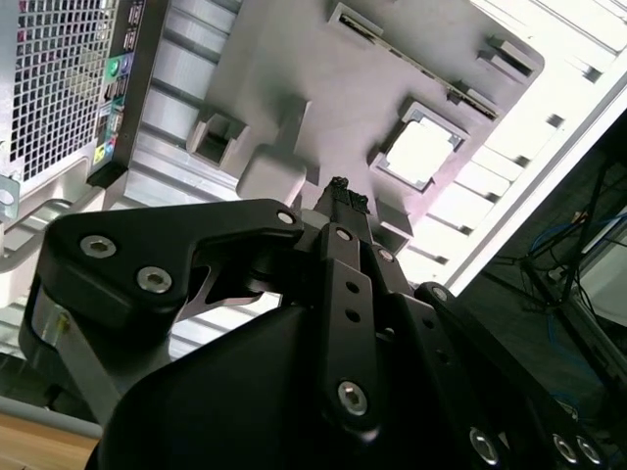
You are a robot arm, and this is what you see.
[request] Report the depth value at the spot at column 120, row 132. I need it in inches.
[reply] I'd say 12.5 in.
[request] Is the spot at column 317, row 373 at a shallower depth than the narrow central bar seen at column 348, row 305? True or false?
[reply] True
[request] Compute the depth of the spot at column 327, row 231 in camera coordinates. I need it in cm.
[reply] 12.1 cm from the camera.
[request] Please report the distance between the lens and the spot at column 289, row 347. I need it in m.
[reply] 0.076 m or so.
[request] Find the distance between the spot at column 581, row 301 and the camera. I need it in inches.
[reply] 42.4 in.
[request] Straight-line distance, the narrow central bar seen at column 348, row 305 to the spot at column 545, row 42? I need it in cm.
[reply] About 30.6 cm.
